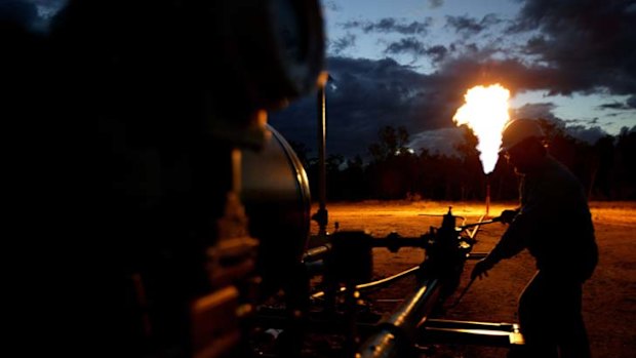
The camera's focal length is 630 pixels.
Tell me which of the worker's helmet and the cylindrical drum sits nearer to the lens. the cylindrical drum
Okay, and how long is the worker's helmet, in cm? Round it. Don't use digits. twenty-seven centimetres
